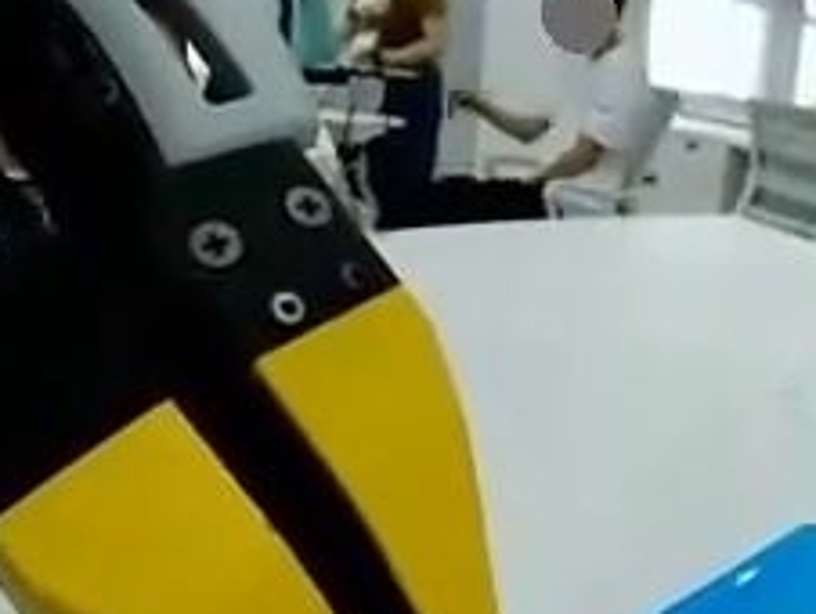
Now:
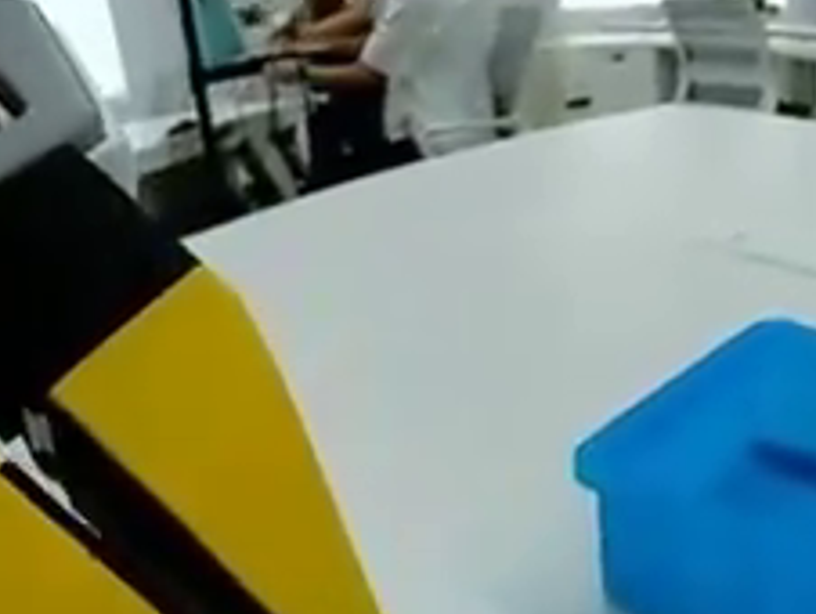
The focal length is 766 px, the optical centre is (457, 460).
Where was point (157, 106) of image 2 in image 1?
hidden
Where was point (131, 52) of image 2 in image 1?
hidden
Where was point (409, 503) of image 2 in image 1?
out of view
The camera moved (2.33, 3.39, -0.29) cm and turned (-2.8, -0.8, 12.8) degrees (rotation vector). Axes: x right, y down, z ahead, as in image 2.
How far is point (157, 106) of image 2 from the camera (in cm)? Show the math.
Same point in image 1: hidden, so can't triangulate
Depth ≈ 374.6 cm
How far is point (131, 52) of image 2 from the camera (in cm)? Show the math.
Same point in image 1: hidden, so can't triangulate
Depth ≈ 354.7 cm
